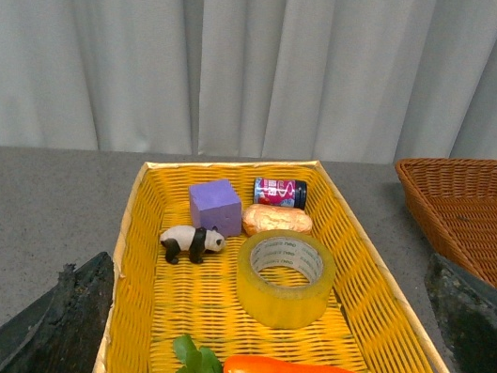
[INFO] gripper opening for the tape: 0.104m
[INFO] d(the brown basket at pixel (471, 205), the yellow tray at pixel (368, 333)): 0.367m
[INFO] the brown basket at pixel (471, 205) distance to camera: 0.617m
